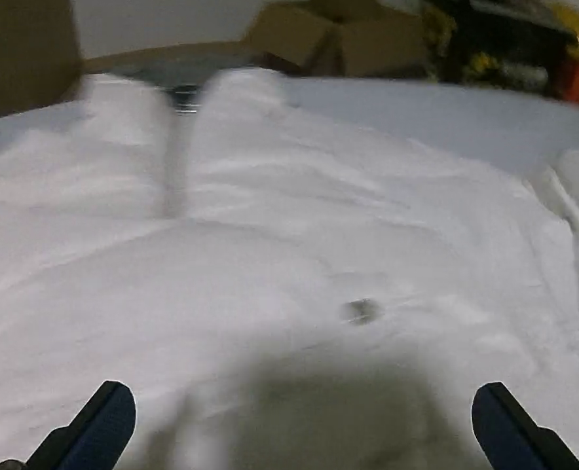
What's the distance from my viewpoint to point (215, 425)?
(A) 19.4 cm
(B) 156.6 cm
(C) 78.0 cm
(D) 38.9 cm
(A)

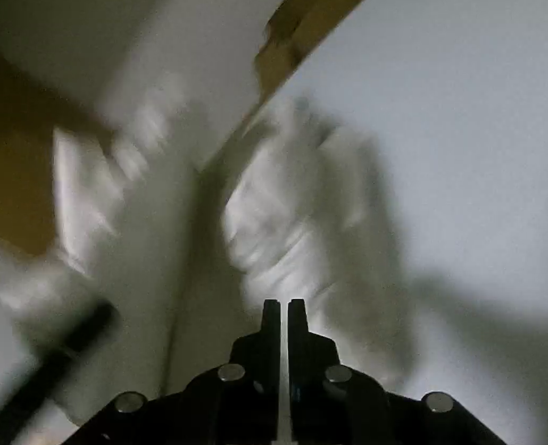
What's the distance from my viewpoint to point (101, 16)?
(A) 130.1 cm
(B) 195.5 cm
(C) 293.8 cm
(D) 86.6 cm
(A)

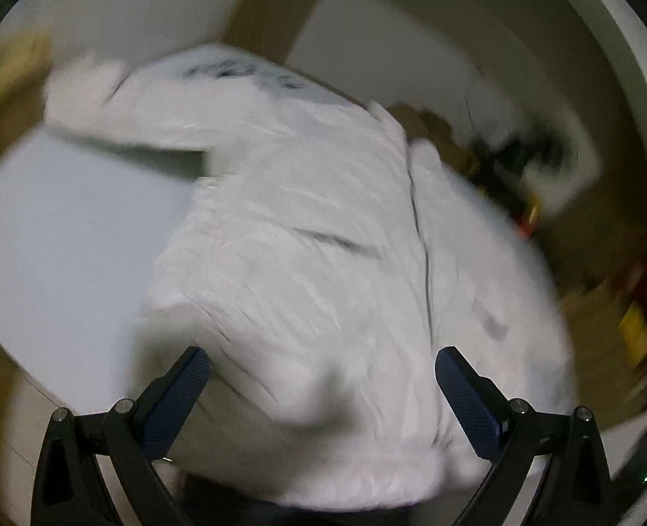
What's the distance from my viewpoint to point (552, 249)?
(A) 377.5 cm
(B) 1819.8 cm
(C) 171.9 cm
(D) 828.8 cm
(C)

